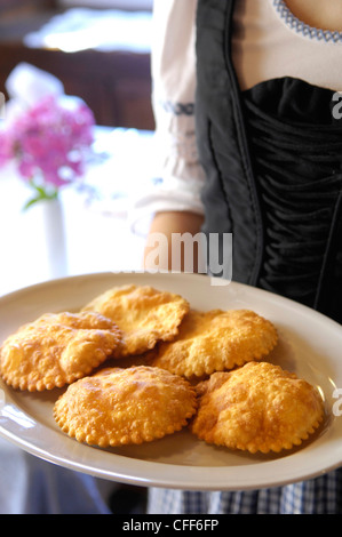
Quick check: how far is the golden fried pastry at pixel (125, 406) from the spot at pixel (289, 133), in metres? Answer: 0.332 m.
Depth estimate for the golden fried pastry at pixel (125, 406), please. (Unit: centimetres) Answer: 87.0 cm.
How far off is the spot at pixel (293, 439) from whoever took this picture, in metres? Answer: 0.839 m.
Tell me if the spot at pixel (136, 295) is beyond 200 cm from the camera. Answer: Nope.
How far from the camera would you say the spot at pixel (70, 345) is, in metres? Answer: 0.920 m.
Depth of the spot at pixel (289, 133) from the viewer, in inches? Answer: 39.0 in.
